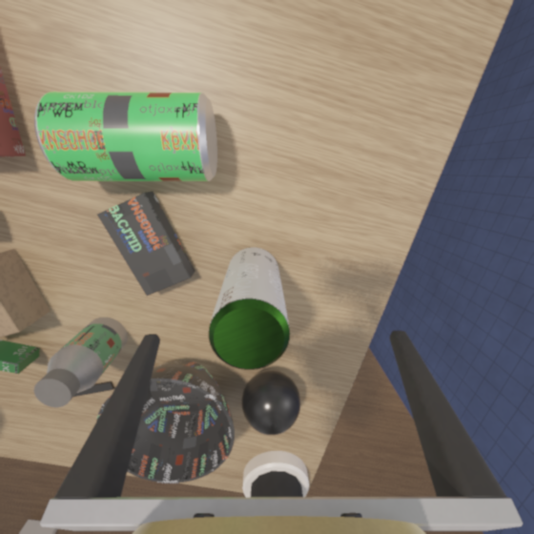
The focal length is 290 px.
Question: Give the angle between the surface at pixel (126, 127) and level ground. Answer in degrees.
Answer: 8

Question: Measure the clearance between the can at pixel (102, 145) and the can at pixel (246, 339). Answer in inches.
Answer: 2.9

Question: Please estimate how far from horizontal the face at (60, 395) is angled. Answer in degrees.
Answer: 0

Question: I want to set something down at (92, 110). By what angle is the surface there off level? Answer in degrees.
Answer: 30

